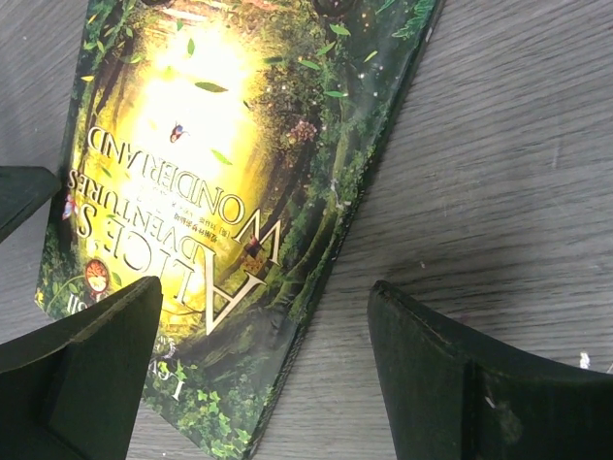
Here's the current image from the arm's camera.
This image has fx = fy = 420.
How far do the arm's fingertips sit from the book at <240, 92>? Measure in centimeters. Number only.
7.3
